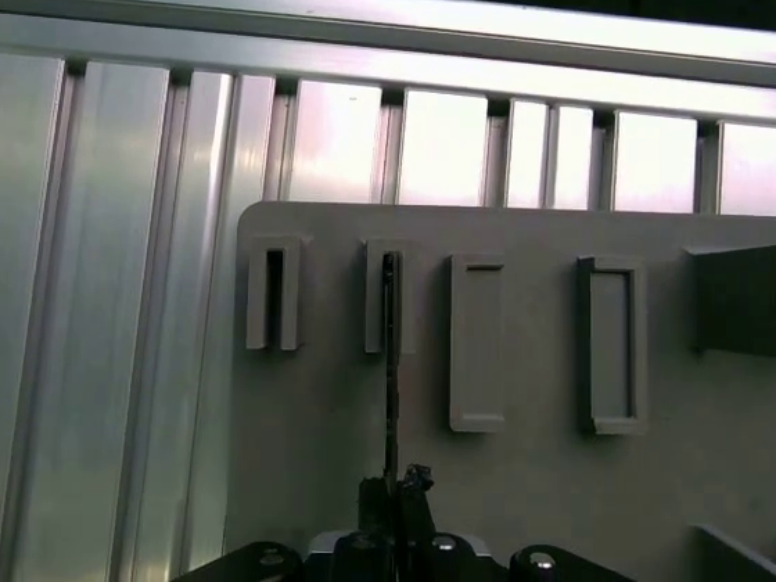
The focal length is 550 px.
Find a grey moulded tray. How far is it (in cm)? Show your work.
Pixel: (596, 367)
Endpoints: (507, 556), (519, 211)
Apparent size = sqrt((519 - 507)^2 + (556 - 211)^2) = 345 px
Actual size ≈ 11.9 cm
Depth = focal length * actual size / apparent size = 550 * 11.9 / 345 = 19.0 cm
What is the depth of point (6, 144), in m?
0.197
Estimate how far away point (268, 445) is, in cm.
18.7
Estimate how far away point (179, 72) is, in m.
0.201
